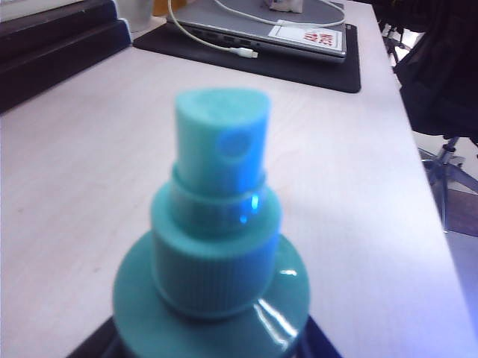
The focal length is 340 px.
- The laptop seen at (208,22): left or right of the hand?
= left
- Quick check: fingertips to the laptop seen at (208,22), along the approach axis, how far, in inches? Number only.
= 15.1
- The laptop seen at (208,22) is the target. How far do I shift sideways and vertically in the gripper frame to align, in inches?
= left by 1.5 and up by 1.9
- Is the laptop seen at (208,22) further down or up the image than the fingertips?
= up
